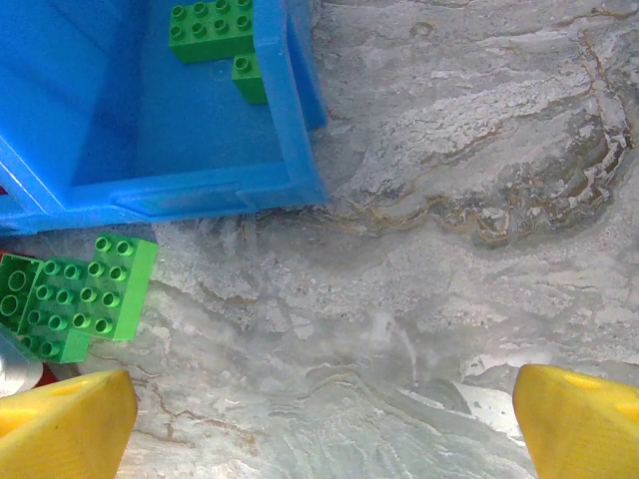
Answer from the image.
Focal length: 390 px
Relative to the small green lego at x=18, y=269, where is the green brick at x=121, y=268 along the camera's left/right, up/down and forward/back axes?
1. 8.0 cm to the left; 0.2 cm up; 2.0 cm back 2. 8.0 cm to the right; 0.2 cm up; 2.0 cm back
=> 2
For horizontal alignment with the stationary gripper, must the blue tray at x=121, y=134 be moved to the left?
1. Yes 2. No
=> 2
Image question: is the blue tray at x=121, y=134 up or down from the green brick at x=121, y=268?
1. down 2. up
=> 2
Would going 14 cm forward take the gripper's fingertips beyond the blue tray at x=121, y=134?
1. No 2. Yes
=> 1
